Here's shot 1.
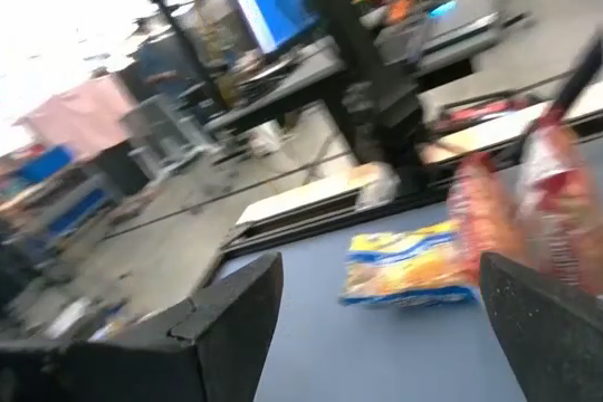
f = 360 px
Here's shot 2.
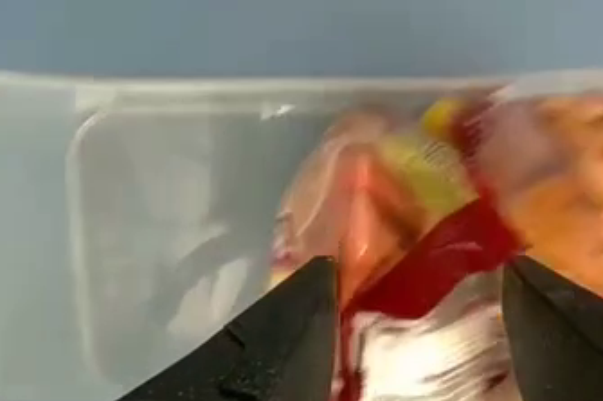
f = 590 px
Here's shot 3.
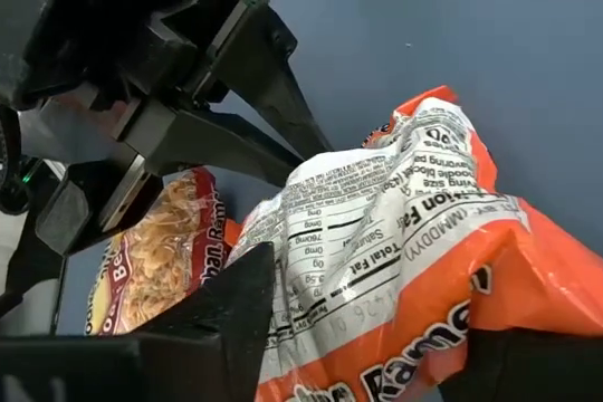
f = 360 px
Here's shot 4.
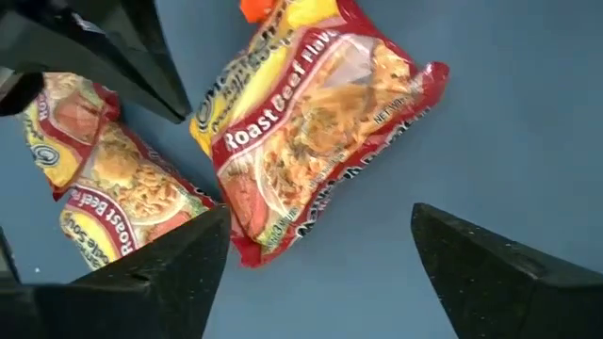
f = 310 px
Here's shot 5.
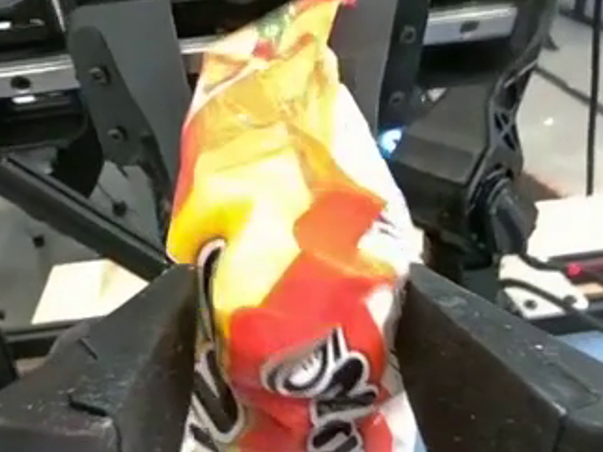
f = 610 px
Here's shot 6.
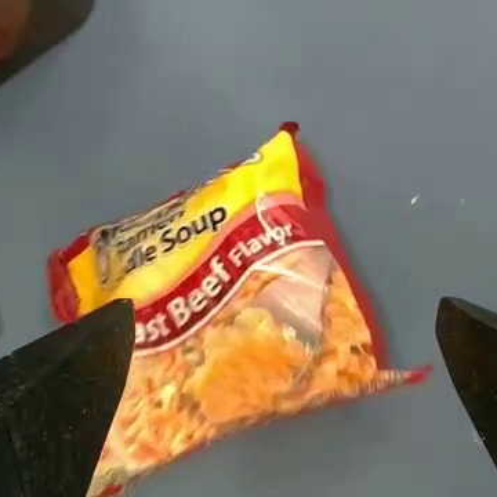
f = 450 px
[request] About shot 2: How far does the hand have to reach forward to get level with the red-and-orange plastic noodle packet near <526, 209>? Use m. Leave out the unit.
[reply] 0.032
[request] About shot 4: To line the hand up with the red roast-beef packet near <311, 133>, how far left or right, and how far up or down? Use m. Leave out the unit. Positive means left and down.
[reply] 0.005, -0.018
